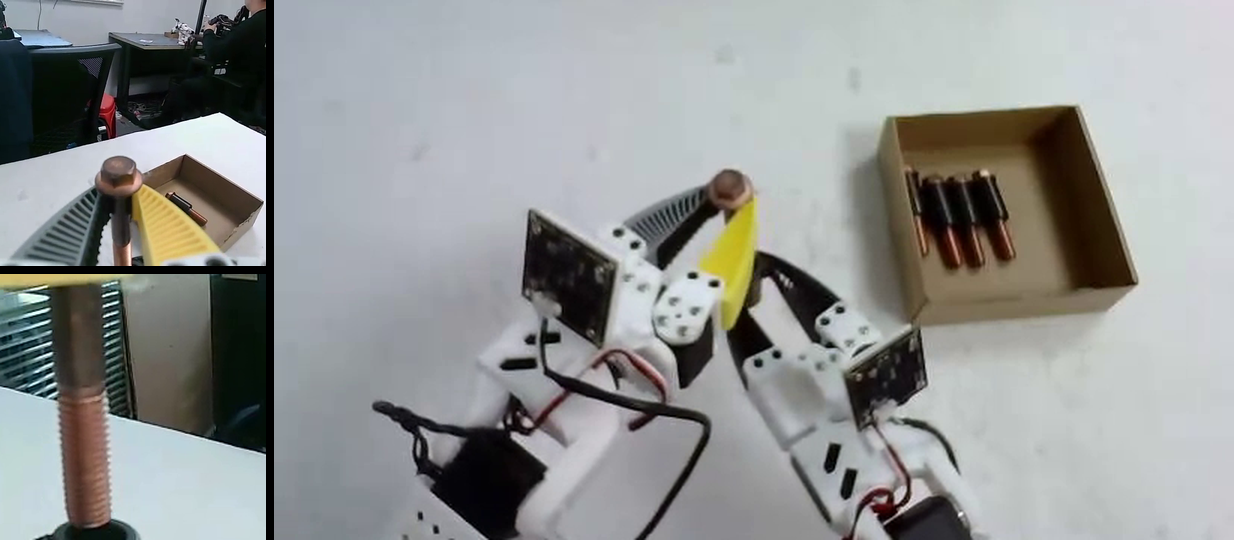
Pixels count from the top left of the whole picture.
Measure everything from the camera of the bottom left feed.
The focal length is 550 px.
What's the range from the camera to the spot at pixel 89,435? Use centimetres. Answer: 11.5 centimetres
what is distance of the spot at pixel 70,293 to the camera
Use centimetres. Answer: 10.6 centimetres
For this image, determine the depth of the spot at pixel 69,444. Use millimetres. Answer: 117 millimetres
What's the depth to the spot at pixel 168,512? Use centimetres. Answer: 39.2 centimetres
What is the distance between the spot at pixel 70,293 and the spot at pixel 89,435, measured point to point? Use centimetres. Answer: 2.9 centimetres
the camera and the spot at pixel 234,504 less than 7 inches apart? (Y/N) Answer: N
